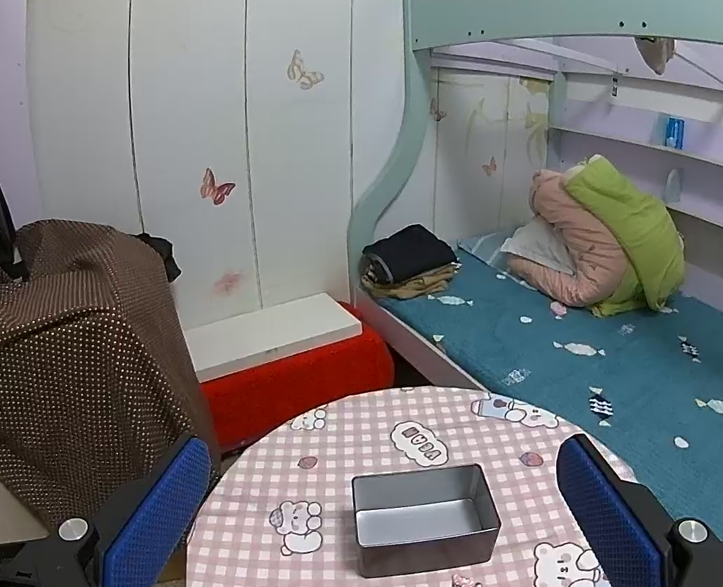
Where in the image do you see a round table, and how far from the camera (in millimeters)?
(256, 568), 393 millimeters

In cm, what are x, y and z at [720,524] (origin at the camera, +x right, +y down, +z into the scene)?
(73.9, 46.9, 56.7)

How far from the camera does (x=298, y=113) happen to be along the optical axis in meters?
1.449

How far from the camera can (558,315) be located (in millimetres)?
1435

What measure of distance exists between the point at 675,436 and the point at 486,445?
0.687 meters

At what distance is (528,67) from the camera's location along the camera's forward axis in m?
1.791

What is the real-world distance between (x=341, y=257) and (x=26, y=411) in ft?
4.246

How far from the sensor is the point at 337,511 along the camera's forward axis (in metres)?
0.467

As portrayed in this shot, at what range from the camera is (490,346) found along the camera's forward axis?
128.0 cm

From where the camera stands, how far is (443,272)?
1649 mm

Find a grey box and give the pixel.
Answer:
[424,518]

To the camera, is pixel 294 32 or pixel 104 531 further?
pixel 294 32

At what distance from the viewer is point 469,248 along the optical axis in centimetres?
194.9

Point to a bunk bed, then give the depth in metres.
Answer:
[629, 356], 1.173 metres

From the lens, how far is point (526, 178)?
205.1 centimetres

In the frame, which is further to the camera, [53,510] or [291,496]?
[53,510]

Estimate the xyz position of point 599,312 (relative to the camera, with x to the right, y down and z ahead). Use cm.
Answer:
(87.0, 6.3, 142.4)

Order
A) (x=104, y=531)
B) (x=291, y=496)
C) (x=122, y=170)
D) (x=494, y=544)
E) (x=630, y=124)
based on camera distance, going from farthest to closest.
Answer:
(x=630, y=124)
(x=122, y=170)
(x=291, y=496)
(x=494, y=544)
(x=104, y=531)

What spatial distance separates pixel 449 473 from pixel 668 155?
5.826 ft

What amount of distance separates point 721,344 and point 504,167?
4.175 ft
